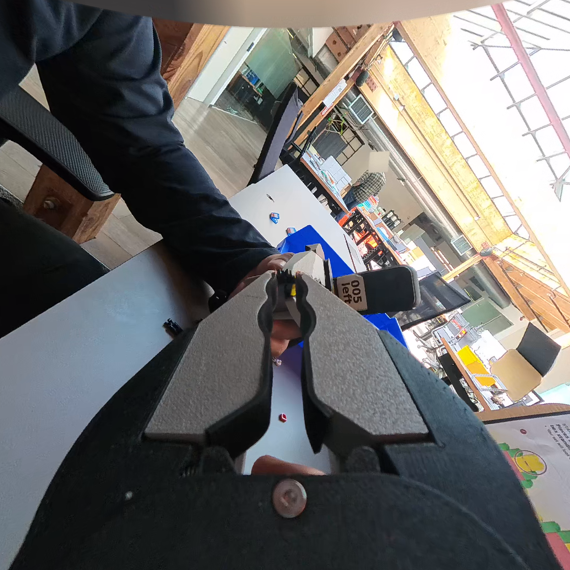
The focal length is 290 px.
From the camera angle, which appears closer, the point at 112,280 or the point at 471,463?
the point at 471,463

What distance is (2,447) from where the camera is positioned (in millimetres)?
143

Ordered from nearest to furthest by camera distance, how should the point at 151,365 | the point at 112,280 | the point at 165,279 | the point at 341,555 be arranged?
the point at 341,555
the point at 151,365
the point at 112,280
the point at 165,279

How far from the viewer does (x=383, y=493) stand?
4.8 cm

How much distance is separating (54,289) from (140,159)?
19.6 cm

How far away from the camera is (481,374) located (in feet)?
6.921

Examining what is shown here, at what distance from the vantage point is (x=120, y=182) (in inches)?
13.92

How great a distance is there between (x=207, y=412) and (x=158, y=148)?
0.357 metres

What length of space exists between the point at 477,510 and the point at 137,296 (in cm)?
28.3

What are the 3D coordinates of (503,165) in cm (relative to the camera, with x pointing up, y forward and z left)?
(201.8, 497.0, -372.5)

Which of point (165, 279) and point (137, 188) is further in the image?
point (137, 188)

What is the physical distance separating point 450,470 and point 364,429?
0.018 metres

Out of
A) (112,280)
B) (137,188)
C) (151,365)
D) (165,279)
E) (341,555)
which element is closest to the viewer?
(341,555)

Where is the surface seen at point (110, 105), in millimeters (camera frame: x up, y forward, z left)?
(179, 300, 175)

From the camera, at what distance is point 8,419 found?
151 millimetres

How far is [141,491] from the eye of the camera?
5.2cm

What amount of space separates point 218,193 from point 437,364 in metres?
4.353

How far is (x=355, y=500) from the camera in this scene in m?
0.047

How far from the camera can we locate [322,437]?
0.071 meters

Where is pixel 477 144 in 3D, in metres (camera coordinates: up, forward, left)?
(2.340, 4.911, -3.227)

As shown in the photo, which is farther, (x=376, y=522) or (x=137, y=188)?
(x=137, y=188)

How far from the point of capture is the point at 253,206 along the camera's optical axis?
725 mm

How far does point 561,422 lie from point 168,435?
0.508 m
